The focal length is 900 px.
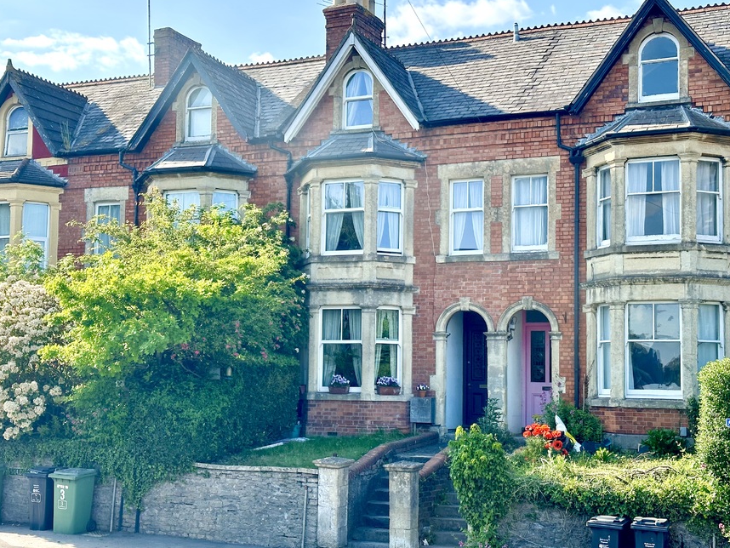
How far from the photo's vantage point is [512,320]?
20.3 meters

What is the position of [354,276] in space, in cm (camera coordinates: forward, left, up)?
(2049, 24, -7)

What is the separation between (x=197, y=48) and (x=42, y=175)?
542 centimetres

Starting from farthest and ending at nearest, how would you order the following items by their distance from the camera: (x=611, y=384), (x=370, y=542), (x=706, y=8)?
(x=706, y=8), (x=611, y=384), (x=370, y=542)

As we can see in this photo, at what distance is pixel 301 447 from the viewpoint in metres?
18.3

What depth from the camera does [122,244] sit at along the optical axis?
1935cm

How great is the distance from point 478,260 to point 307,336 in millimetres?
4281

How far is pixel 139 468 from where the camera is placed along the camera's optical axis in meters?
16.5

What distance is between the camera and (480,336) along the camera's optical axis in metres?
21.4

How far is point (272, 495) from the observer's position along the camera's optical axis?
15.5 metres

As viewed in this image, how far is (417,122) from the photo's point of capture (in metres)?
20.8

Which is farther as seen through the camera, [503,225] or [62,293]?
[503,225]

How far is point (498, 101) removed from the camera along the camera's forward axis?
20817 millimetres

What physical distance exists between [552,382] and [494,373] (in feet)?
4.20

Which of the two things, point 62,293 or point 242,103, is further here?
point 242,103

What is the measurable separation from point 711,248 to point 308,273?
28.9 feet

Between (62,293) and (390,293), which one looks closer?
(62,293)

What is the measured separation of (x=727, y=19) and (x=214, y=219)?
1269 centimetres

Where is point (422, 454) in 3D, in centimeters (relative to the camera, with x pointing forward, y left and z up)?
(1778, -113, -357)

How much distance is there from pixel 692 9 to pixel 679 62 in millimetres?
3832

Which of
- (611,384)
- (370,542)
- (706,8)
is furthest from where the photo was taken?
(706,8)

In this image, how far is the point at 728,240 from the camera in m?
18.2

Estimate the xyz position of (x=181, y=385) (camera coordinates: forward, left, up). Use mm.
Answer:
(17428, 3535, -2141)
